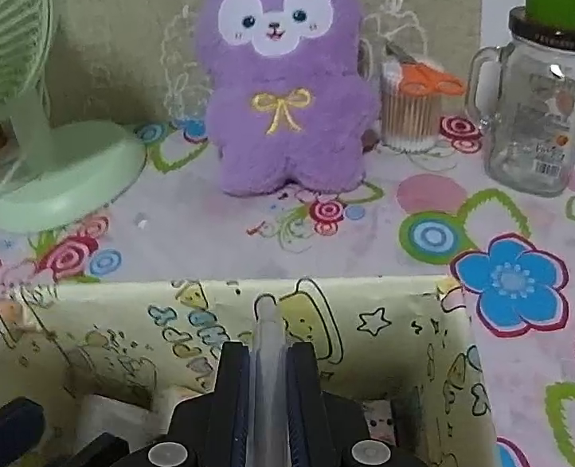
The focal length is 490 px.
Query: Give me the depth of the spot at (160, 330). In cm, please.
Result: 20 cm from the camera.
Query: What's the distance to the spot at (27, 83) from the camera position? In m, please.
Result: I'd say 0.30 m.
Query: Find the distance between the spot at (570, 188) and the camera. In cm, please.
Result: Looks like 37 cm.
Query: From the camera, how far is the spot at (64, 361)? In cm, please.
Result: Its depth is about 22 cm.
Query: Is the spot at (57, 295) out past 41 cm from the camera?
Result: No.
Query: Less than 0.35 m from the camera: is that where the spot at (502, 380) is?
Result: Yes.
